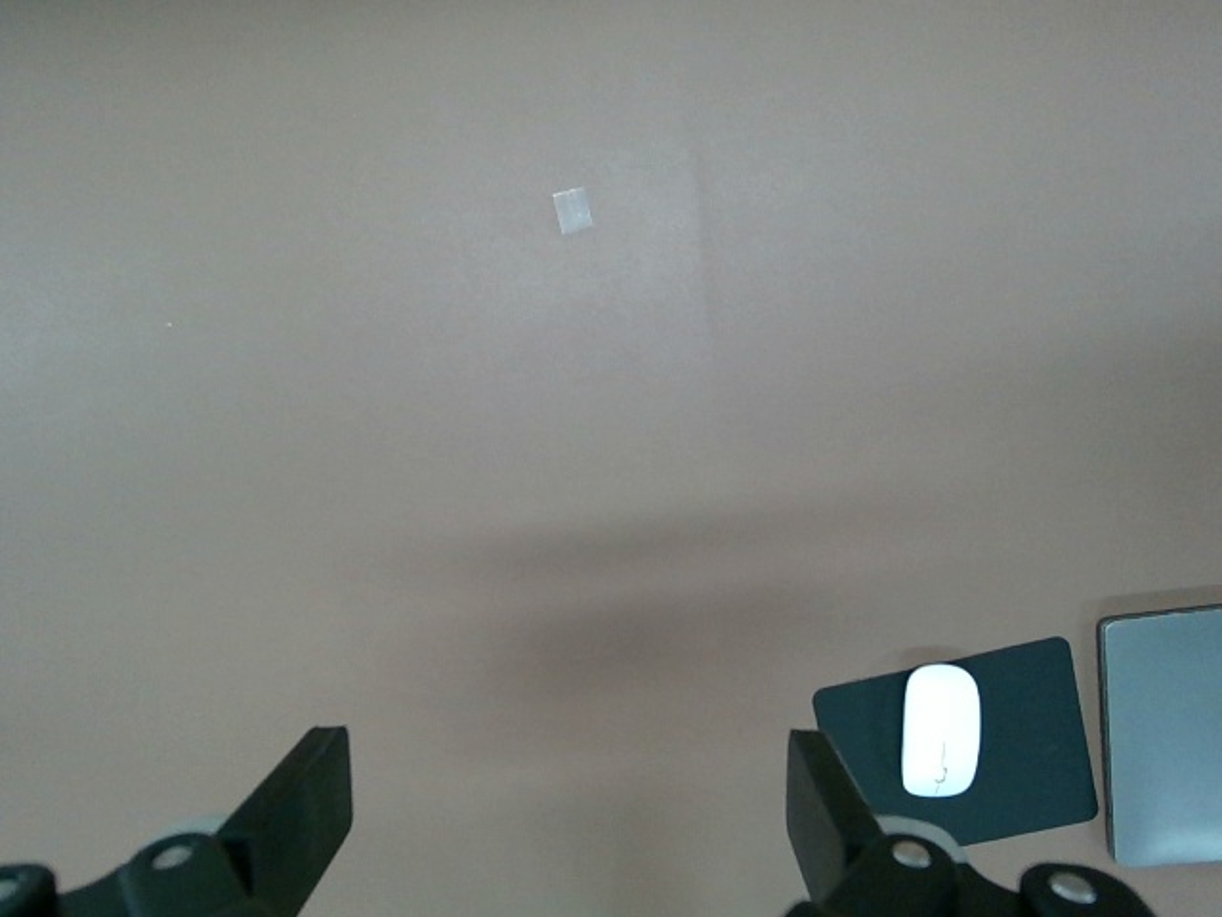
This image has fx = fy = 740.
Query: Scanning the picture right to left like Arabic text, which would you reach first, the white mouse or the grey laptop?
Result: The grey laptop.
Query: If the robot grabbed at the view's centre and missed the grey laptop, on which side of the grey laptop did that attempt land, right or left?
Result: Left.
